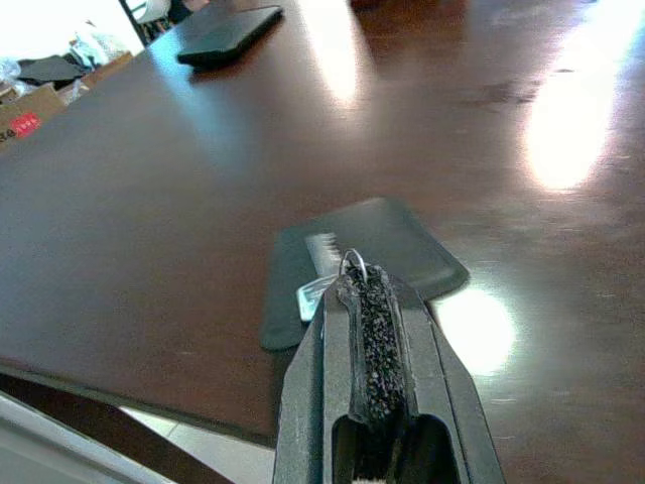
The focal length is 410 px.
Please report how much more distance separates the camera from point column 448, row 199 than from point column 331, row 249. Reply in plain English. 26 millimeters.
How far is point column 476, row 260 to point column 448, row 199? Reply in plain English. The distance is about 38 millimeters.
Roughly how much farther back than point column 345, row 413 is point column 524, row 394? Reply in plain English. My estimate is 45 millimeters.
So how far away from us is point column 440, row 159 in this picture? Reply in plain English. Point column 440, row 159 sits about 198 millimeters away.
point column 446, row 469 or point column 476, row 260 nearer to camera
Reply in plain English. Pretty sure it's point column 446, row 469.
